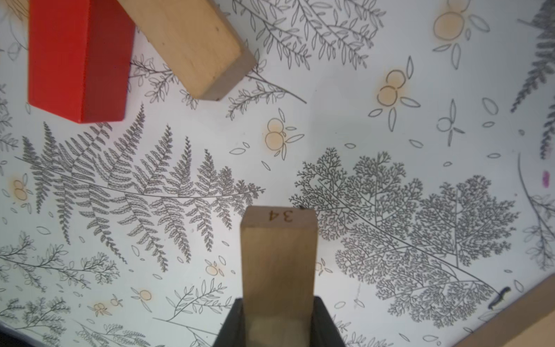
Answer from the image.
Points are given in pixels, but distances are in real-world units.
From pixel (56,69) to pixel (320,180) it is 13.8 cm.
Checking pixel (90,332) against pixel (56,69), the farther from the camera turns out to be pixel (90,332).
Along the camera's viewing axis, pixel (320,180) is 13.5 cm out.
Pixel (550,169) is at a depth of 12.1 cm.
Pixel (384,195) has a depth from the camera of 13.3 cm.
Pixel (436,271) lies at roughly 14.0 cm from the camera.
